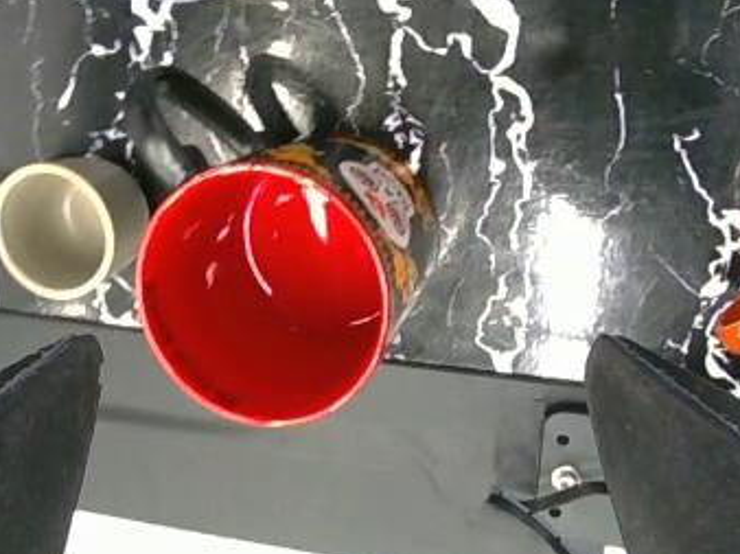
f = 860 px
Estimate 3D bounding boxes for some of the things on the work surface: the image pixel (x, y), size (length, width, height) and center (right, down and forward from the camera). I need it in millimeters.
1. red mug: [272, 283]; [137, 107, 113]; [-29, -23, 371] mm

